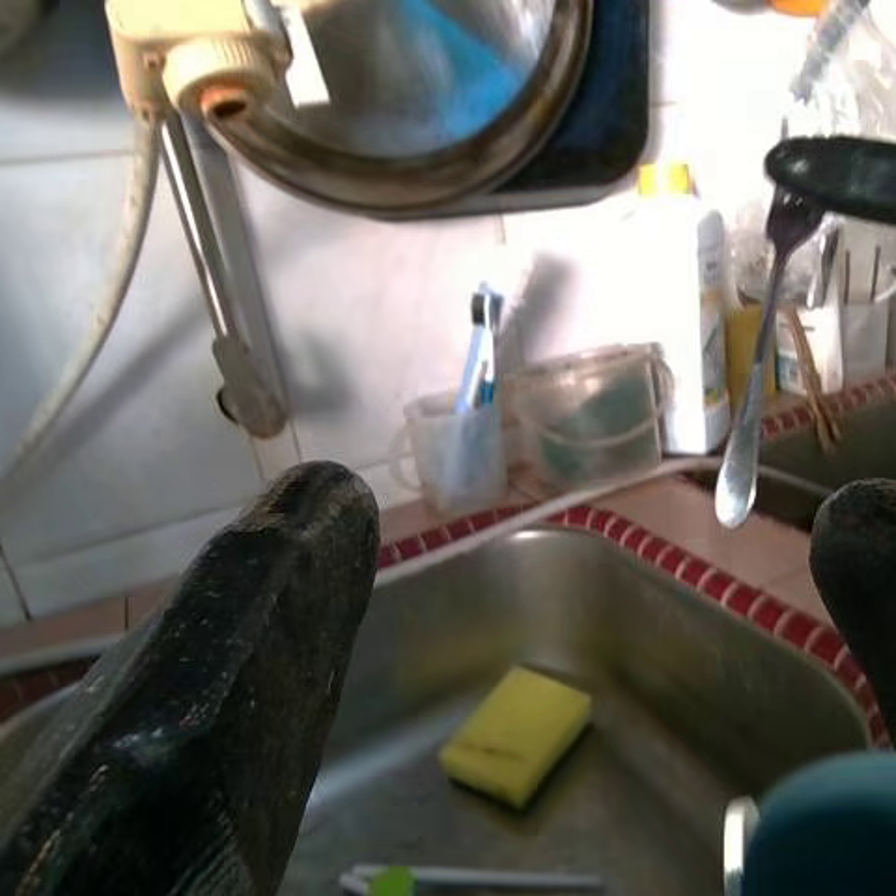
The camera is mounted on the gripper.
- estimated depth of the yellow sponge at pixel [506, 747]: 50.5 centimeters.
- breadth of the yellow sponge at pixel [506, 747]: 6.6 centimeters.
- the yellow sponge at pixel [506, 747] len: 9.3 centimeters.
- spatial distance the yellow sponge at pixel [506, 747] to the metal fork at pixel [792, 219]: 37.7 centimeters.
